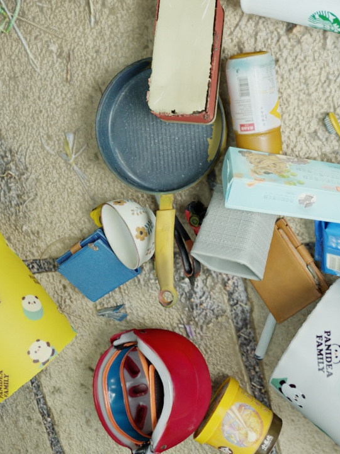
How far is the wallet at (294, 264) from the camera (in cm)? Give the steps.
Edge pixels: (275, 224), (322, 295)
Real span ≈ 13.0 cm
Apparent span = √((322 − 275)² + (295 − 224)²) = 85 px
Focal length ≈ 580 px
Distance from the camera = focal length × real span / apparent span = 580 × 13.0 / 85 = 88.7 cm
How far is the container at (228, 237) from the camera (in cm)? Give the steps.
Edge pixels: (221, 185), (193, 257)
Real span ≈ 11.1 cm
Apparent span = √((221 − 193)² + (257 − 185)²) = 77 px
Distance from the camera = focal length × real span / apparent span = 580 × 11.1 / 77 = 83.6 cm
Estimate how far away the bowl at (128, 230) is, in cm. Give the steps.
Edge pixels: (128, 200), (128, 268)
Real span ≈ 10.8 cm
Apparent span = 268 − 200 = 68 px
Distance from the camera = focal length × real span / apparent span = 580 × 10.8 / 68 = 92.1 cm
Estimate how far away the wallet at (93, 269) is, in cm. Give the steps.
Edge pixels: (74, 244), (117, 288)
Real span ≈ 10.5 cm
Apparent span = √((117 − 74)² + (288 − 244)²) = 62 px
Distance from the camera = focal length × real span / apparent span = 580 × 10.5 / 62 = 98.2 cm
